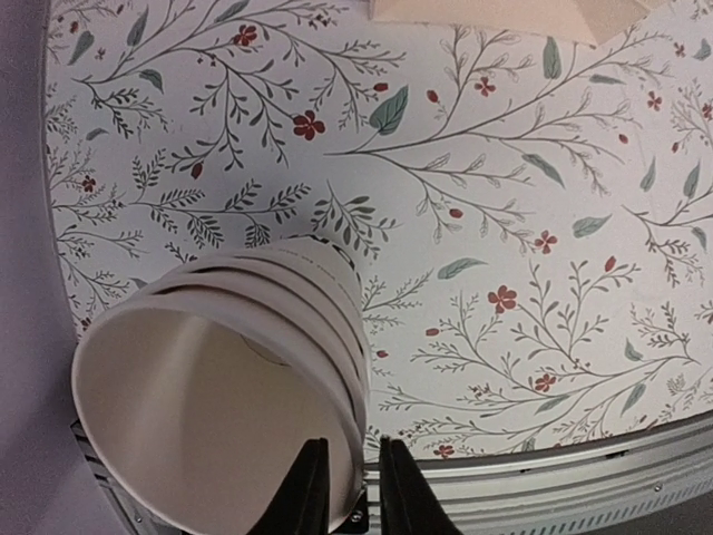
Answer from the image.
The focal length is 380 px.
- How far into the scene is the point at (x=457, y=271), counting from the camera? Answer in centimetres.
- Around 23.0 cm.
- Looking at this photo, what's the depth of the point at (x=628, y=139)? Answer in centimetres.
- Around 19.7 cm.
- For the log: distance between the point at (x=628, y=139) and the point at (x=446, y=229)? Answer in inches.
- Around 5.6 in.
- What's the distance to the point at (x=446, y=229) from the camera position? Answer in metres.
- Around 0.225 m.
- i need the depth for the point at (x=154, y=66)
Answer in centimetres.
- Around 21.6 cm.
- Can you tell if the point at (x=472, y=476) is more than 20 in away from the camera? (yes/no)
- No.
